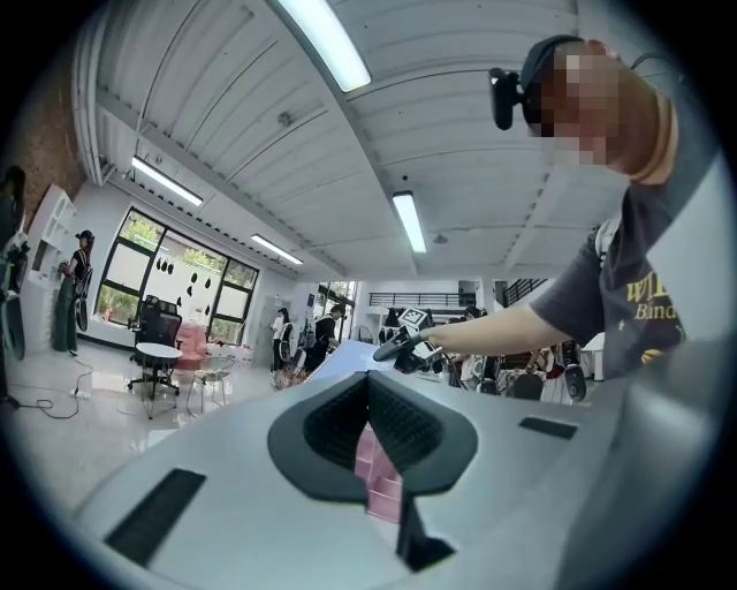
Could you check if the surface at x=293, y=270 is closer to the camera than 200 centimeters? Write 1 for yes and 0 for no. 0
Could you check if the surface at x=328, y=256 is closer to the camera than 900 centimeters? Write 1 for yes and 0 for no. 1
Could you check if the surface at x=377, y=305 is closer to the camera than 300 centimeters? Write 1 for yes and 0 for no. 0
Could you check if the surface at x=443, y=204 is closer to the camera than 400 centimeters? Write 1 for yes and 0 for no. 1
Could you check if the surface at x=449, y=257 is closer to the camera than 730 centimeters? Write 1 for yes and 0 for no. 1
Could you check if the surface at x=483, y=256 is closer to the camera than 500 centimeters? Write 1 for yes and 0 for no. 1
